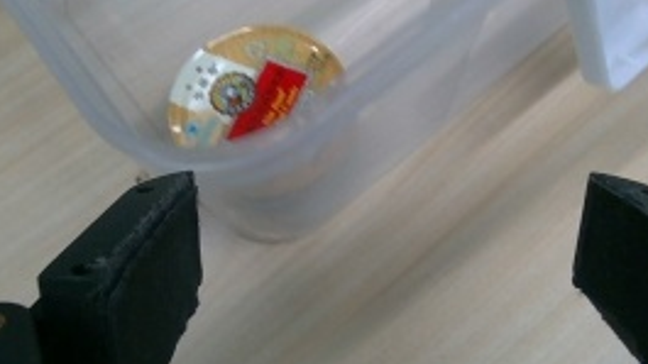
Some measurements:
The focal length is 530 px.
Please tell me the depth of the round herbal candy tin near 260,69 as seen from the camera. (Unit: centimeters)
approx. 20.5 cm

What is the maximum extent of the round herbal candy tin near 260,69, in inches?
approx. 2.6 in

